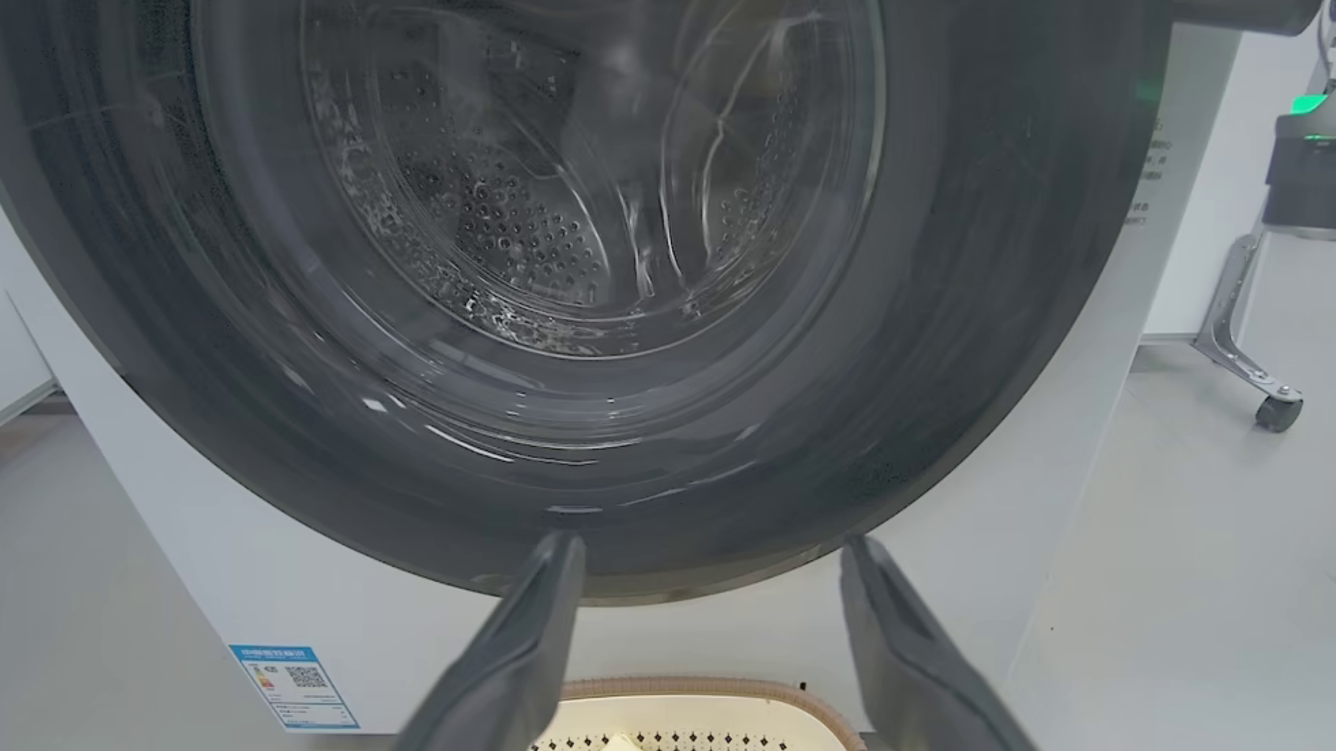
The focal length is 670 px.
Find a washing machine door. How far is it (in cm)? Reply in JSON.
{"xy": [971, 325], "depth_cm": 29.1}
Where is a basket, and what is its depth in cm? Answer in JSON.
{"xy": [713, 739], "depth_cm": 45.6}
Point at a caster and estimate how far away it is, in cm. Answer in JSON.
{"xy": [1279, 412], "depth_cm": 92.6}
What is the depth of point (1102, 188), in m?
0.250
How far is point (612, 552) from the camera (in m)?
0.371
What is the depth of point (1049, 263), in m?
0.270
